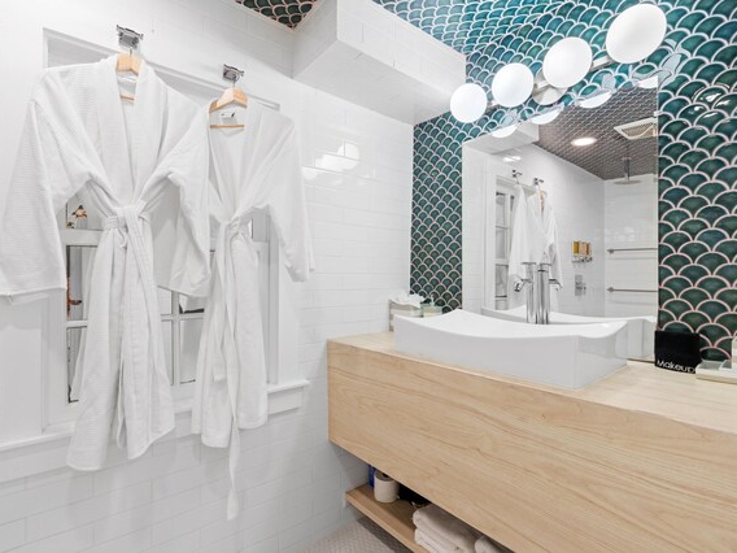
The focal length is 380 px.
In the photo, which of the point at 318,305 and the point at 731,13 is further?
the point at 318,305

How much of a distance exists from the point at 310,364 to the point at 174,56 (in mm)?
1458

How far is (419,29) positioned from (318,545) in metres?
2.63

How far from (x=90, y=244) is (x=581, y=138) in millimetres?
1963

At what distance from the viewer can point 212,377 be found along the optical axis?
1445 millimetres

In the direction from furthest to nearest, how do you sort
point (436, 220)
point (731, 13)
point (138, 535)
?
1. point (436, 220)
2. point (138, 535)
3. point (731, 13)

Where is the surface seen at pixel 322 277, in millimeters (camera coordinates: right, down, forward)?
(-234, 3, 1945)

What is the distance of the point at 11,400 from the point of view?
1206 millimetres

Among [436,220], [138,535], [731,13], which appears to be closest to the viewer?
[731,13]

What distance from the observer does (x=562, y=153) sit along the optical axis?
5.25 ft

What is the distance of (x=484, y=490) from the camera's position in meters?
1.21

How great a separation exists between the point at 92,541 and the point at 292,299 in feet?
3.74

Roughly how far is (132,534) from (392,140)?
2.20 m

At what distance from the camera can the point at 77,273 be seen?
1.47 m

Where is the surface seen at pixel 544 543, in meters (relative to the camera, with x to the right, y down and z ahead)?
(0.50, 0.75, 1.05)

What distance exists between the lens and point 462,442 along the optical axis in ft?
4.17

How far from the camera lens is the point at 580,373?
1045 millimetres

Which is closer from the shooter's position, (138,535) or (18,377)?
(18,377)

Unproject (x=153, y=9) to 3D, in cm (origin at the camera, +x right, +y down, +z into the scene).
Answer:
(-83, -103, 148)

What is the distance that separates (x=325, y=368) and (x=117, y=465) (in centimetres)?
92

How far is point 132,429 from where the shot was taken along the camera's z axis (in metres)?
1.22

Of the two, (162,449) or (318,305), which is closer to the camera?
(162,449)

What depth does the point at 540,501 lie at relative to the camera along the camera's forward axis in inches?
41.7
